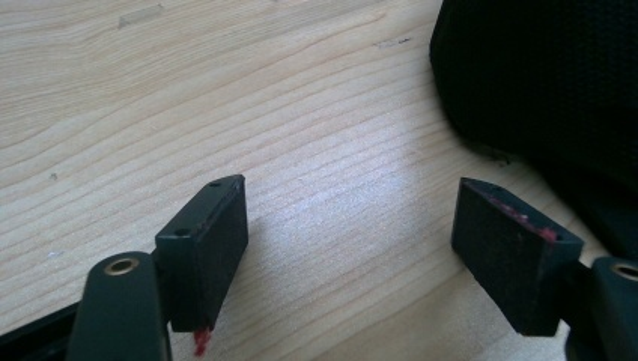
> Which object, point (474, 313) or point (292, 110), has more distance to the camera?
Point (292, 110) is further away.
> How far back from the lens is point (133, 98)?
Estimated at 13.4 centimeters.
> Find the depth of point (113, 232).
Looks like 10.6 centimeters.
